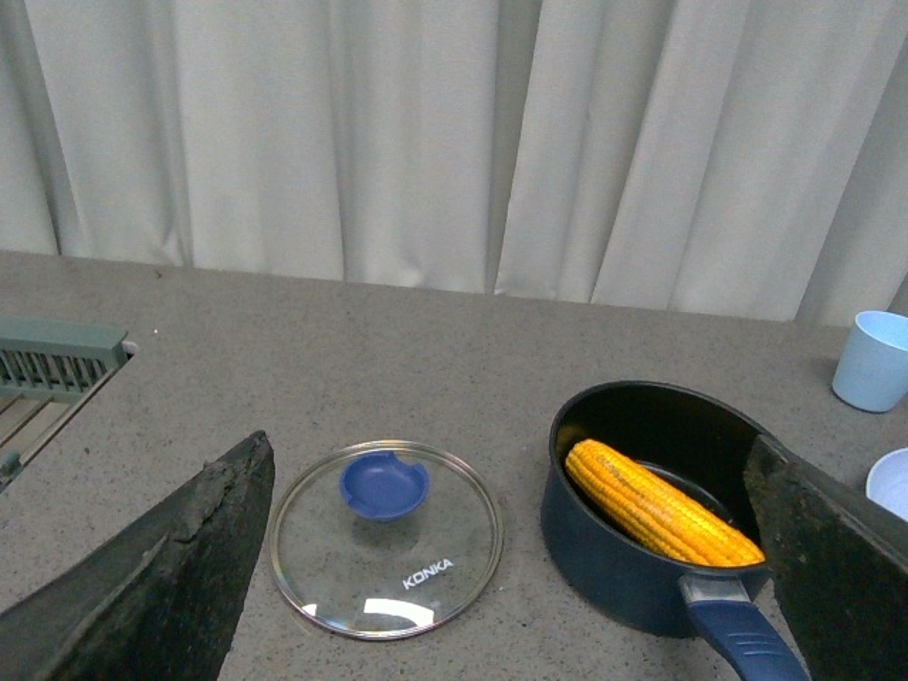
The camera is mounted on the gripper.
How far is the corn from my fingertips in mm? about 311 millimeters
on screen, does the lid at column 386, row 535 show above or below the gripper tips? below
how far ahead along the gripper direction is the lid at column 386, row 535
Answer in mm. about 213 millimeters
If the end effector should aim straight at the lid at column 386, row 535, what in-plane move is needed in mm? left: 59 millimeters, then down: 259 millimeters
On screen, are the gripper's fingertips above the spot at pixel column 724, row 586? yes
